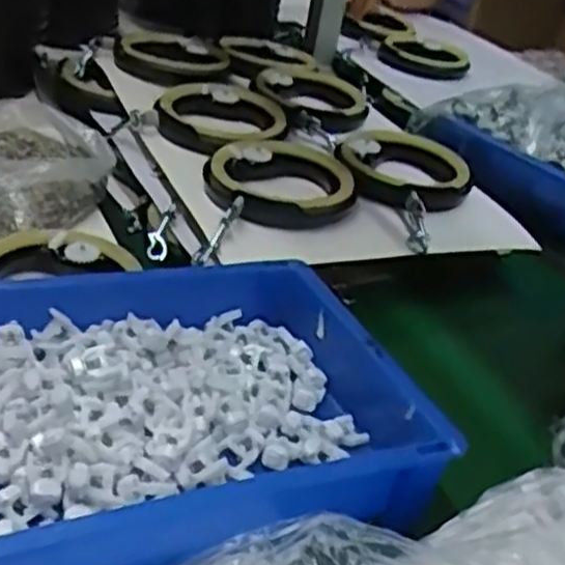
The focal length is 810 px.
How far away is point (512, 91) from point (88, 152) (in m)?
0.521

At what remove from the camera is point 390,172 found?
0.797 meters

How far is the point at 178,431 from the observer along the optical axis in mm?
459

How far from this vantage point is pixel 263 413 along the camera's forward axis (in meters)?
0.507

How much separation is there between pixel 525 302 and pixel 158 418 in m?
0.455

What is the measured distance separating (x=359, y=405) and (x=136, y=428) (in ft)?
0.509

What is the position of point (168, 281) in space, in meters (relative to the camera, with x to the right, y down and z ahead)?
(-0.076, -0.001, 0.542)

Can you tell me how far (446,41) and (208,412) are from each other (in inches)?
34.50

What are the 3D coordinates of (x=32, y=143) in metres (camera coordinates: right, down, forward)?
(-0.223, -0.124, 0.725)

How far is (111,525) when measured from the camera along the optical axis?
1.176 feet

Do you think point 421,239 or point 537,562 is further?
point 421,239

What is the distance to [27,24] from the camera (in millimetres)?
824

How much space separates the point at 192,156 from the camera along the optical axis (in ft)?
2.433

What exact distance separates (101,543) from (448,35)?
1.040 metres

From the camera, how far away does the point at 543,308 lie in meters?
0.807

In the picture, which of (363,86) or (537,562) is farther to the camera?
(363,86)

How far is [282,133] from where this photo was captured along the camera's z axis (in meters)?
0.788

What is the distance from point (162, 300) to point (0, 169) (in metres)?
0.211

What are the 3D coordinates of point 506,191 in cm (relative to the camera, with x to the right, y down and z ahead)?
(24.5, -10.0, 89.3)

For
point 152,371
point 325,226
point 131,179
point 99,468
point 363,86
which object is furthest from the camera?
point 363,86

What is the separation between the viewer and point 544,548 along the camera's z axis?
375 millimetres

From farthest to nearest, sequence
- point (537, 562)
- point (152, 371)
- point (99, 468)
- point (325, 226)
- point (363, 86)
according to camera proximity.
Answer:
1. point (363, 86)
2. point (325, 226)
3. point (152, 371)
4. point (99, 468)
5. point (537, 562)

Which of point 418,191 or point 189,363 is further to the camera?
point 418,191
